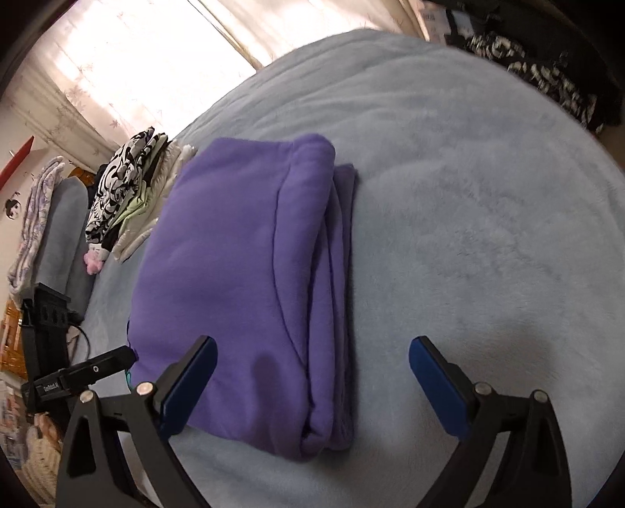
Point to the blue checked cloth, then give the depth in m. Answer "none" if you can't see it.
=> none
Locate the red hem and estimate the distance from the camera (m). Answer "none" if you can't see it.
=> none
